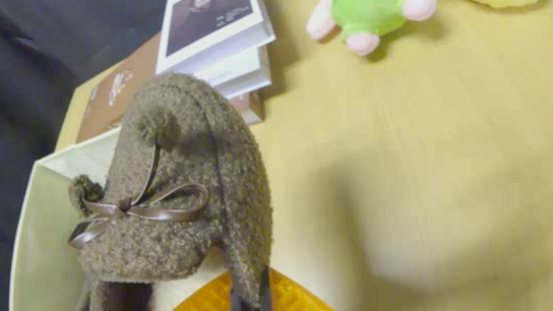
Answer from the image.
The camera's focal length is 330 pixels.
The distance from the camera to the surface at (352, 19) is 38.8 centimeters.
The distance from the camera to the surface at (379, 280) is 30.4 centimeters.
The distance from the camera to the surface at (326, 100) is 42.9 centimeters.
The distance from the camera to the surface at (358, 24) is 38.6 centimeters.
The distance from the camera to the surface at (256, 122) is 46.0 centimeters.
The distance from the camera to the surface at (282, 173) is 41.1 centimeters.
